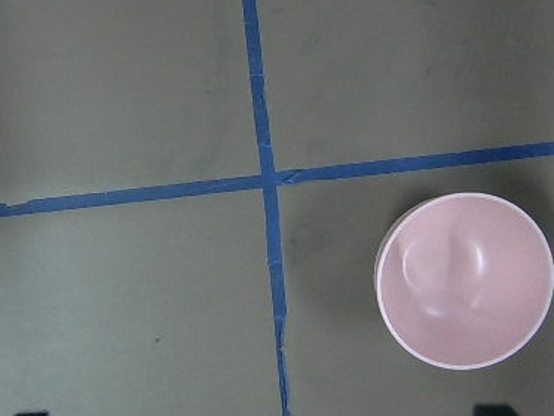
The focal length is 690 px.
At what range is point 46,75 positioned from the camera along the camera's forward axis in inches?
18.71

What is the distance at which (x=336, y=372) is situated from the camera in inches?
20.90

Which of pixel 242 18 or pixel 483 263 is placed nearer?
pixel 242 18

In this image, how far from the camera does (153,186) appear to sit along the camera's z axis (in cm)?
49.5

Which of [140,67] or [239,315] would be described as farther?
[239,315]

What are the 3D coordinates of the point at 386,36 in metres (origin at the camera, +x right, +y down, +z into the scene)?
(0.079, -0.124, 0.505)

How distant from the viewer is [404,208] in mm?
524

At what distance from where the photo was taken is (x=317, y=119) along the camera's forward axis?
1.659 ft

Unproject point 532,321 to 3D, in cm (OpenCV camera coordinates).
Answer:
(17.2, 7.7, 49.3)

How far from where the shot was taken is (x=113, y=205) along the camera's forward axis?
49.2cm

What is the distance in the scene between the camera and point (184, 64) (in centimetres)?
48.8

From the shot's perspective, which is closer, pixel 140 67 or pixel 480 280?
pixel 140 67

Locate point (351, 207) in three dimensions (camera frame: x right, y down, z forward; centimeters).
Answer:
(5.4, -0.1, 51.7)

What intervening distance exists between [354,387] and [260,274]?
0.11 metres

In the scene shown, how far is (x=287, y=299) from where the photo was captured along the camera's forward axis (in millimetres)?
519

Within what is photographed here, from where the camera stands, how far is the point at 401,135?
1.692ft

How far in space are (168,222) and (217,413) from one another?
14.9cm

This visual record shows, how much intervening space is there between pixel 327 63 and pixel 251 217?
0.410ft

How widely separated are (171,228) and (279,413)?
0.16 m

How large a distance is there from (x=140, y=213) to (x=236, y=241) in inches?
2.90
